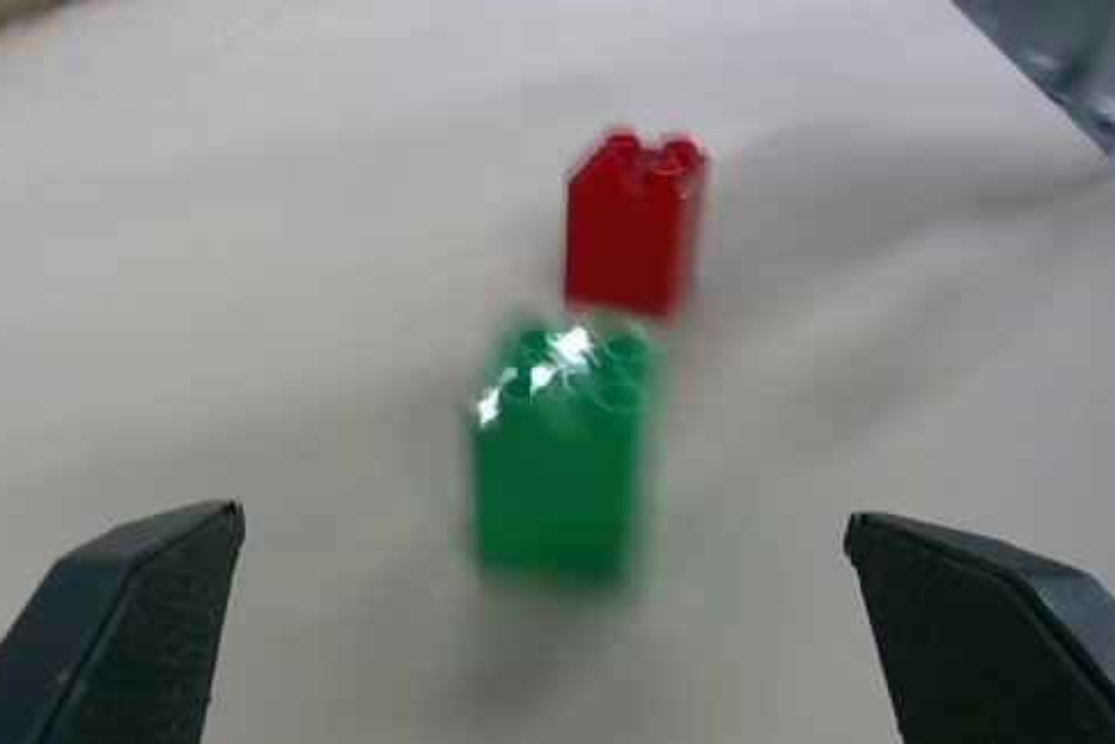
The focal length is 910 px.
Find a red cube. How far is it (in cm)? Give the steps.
Pixel: (634, 200)
Edge pixels: (620, 311), (641, 142)
Apparent span = √((641 - 620)² + (311 - 142)²) = 170 px
Actual span ≈ 4.9 cm
Depth = focal length · actual span / apparent span = 910 · 4.9 / 170 = 26.2 cm
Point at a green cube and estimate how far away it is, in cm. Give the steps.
Pixel: (558, 409)
Edge pixels: (470, 439), (641, 457)
Apparent span = √((641 - 470)² + (457 - 439)²) = 172 px
Actual span ≈ 3.2 cm
Depth = focal length · actual span / apparent span = 910 · 3.2 / 172 = 16.9 cm
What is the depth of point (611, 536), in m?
0.176
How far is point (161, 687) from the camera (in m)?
0.077
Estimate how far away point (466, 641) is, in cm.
17.4
